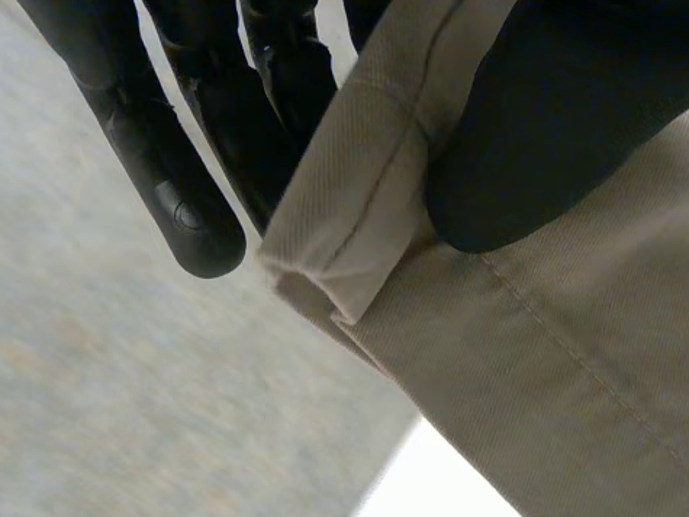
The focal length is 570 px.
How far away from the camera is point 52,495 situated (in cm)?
64.1

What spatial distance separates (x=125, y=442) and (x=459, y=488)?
38.3 centimetres

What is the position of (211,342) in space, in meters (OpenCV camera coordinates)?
(-0.162, 0.102, 0.697)

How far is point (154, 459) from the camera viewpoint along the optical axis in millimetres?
671

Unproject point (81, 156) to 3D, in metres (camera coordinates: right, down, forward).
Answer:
(-0.305, -0.119, 0.669)

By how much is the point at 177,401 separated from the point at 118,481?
0.360 feet

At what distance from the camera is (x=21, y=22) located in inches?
25.97

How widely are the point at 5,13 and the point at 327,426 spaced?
0.617 m

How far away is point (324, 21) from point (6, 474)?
0.665 metres

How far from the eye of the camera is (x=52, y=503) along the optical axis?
641 millimetres

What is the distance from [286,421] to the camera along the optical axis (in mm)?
715

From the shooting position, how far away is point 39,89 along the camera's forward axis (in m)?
0.660

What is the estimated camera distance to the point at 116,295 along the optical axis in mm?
671

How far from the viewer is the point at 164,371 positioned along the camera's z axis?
68.0cm

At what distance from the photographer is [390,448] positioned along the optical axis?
0.749 metres

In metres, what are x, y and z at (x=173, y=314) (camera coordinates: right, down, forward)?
(-0.205, 0.067, 0.687)

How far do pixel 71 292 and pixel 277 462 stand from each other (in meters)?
0.319

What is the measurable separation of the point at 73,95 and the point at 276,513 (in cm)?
55.9
